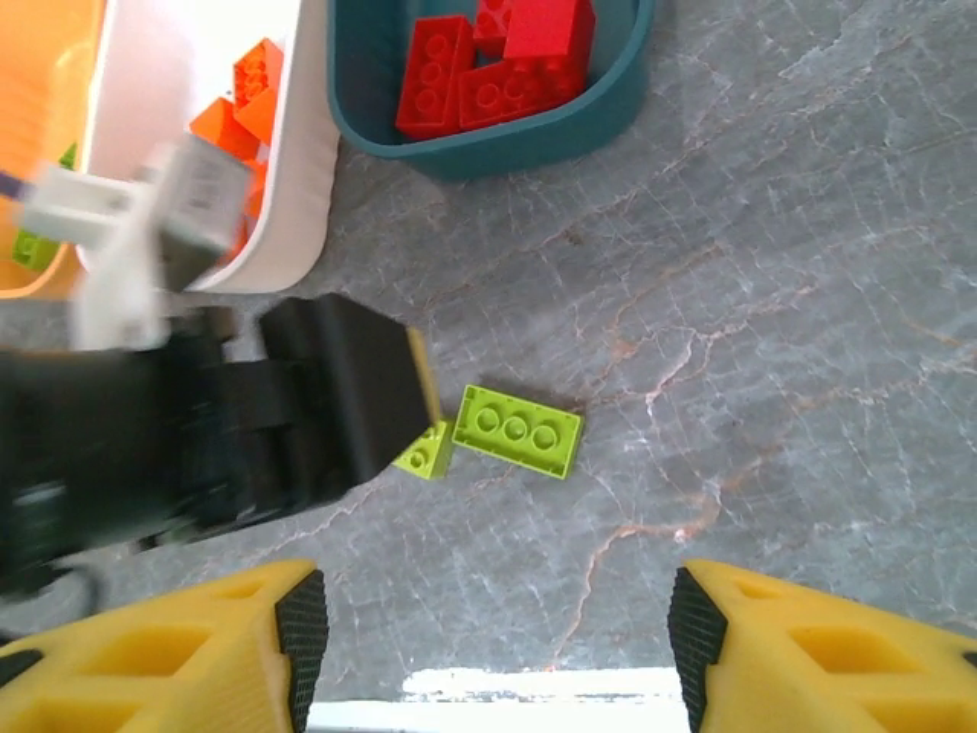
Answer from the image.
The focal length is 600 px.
Q: To get to the lime green lego at [535, 435], does the red lego at [443, 46] need to travel up or down in the frame?
A: down
Q: To reach the orange lego at [260, 67], which vertical direction in the picture must the lime green lego at [535, 435] travel?
A: up
Q: Can you confirm whether the lime green lego at [535, 435] is narrower than 1 cm?
A: No
Q: With the orange lego at [260, 67] as the goal, is the required motion of the lime green lego at [535, 435] to the left or to the right in the image?
A: left
Q: The orange lego at [260, 67] doesn't move. Which way, right or left, does the red lego at [443, 46] need to travel in the image to reach it?
A: left
